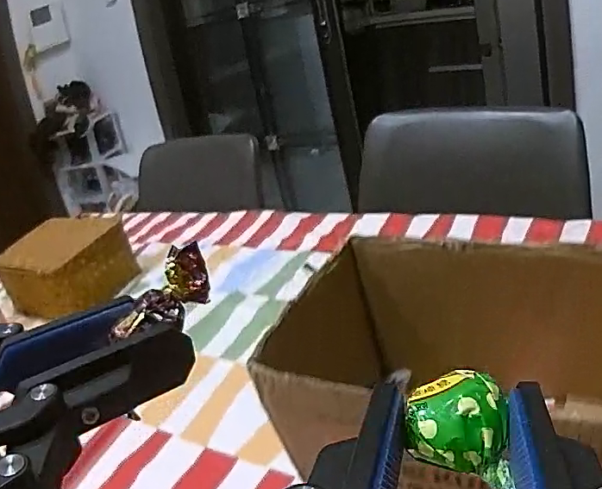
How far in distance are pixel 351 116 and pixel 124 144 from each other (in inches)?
44.78

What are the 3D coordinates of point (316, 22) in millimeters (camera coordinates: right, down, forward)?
(20, -709, 1620)

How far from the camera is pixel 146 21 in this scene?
1.918 metres

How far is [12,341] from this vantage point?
0.475 ft

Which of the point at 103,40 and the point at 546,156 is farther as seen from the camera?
the point at 103,40

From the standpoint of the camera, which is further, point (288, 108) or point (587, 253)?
point (288, 108)

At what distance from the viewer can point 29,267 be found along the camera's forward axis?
748 mm

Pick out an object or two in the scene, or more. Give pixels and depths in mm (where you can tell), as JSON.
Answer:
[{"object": "candy", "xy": [187, 272]}, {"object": "green lollipop", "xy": [454, 421], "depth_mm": 106}, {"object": "box", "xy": [328, 429]}]

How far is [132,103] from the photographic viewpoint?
7.093 feet

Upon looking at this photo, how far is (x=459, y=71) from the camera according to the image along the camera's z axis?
3324mm

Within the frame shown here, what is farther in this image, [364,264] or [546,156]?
[546,156]

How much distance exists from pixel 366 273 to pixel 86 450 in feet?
1.149

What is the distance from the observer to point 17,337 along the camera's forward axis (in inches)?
5.77

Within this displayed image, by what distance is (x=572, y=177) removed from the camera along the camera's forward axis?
69.7 centimetres

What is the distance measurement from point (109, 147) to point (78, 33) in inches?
21.66

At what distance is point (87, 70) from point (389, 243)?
2284 mm

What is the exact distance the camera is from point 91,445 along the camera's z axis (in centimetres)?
50.3

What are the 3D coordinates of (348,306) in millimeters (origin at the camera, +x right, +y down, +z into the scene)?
(35, 46, 396)
